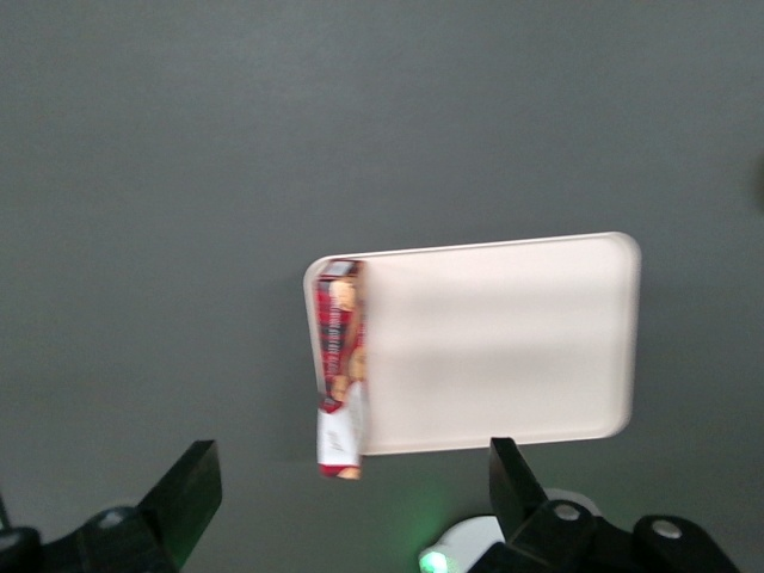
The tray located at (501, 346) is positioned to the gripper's right.
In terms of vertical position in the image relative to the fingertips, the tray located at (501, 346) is further up.
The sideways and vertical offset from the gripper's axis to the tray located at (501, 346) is 14.7 centimeters right and 6.9 centimeters down.
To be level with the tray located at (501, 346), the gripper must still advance 35.7 centimeters.
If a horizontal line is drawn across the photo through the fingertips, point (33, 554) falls below it.
